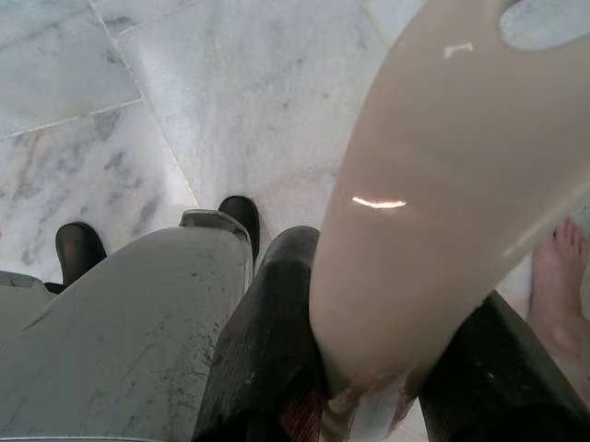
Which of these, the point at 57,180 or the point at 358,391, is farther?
the point at 57,180

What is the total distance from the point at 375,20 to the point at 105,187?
531 mm

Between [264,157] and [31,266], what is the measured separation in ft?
1.499

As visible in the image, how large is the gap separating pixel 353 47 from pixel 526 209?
0.622m

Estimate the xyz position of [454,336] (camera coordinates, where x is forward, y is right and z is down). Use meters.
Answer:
(0.060, 0.025, 0.019)

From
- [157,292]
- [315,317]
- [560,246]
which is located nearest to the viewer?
[315,317]

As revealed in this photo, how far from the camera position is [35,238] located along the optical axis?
658 millimetres

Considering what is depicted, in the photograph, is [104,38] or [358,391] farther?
[104,38]

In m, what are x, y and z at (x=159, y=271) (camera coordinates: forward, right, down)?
(0.150, -0.055, 0.022)

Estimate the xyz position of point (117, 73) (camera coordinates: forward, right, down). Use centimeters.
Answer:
(62.3, -29.8, -23.8)

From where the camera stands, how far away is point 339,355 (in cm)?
6.0

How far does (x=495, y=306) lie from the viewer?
6.4 cm

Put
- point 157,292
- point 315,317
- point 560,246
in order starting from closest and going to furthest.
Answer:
point 315,317 → point 157,292 → point 560,246

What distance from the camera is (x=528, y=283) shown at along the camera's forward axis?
2.110 feet

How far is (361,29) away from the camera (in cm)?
61.3

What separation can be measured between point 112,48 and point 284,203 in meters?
0.379

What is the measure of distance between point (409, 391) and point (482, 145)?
0.044 m

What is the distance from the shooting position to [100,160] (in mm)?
642

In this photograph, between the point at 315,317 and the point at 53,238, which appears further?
the point at 53,238

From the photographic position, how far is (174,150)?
63.0 centimetres

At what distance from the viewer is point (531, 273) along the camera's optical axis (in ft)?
2.091

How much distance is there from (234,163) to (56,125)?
307 millimetres

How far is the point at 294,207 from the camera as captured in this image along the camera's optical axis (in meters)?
0.648
